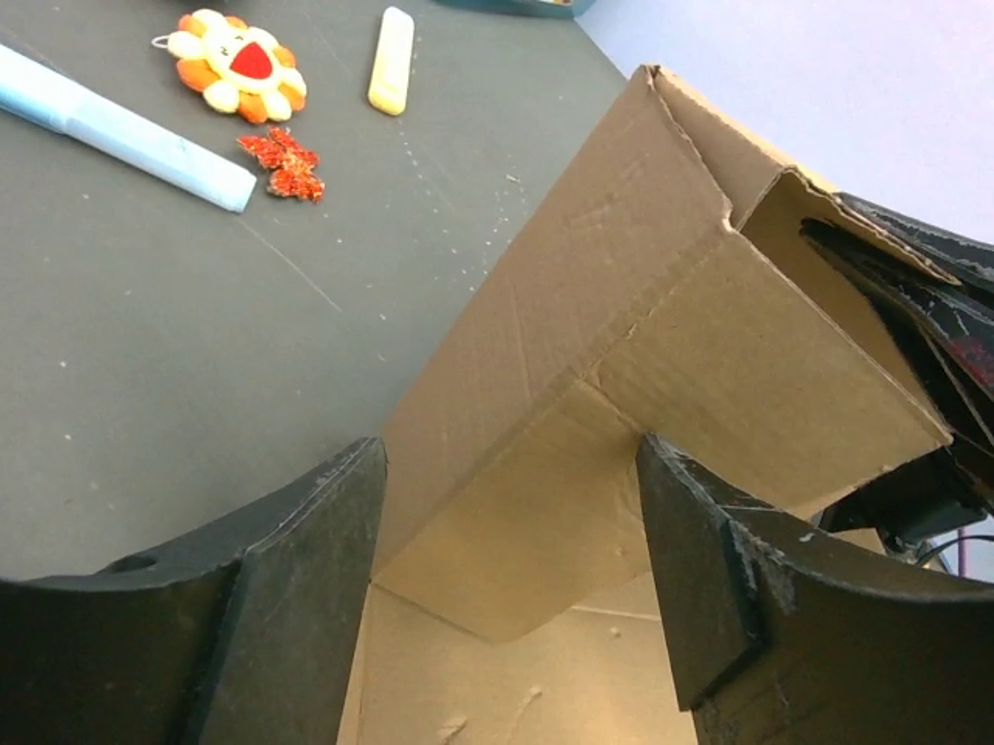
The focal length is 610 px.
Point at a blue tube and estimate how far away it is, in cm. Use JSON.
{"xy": [42, 97], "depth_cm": 24.0}
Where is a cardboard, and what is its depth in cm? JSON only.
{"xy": [660, 301], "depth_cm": 12.4}
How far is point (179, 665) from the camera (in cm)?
6.1
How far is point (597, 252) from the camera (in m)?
0.144
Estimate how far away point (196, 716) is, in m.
0.069
